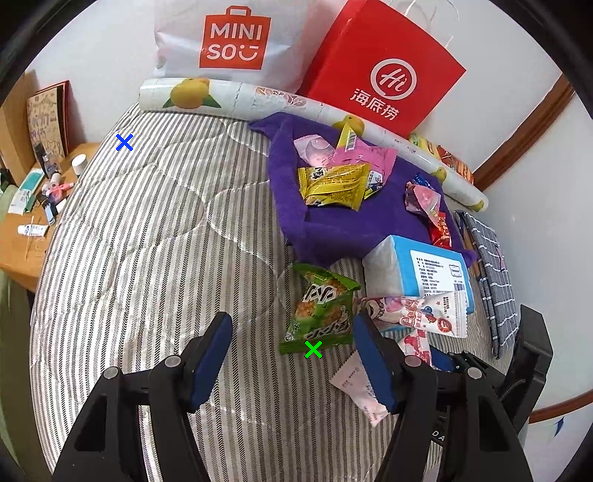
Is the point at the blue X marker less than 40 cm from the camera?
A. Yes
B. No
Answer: A.
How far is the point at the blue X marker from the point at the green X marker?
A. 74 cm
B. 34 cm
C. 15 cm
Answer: B.
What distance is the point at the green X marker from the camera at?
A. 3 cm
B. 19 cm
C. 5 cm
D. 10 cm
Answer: B.
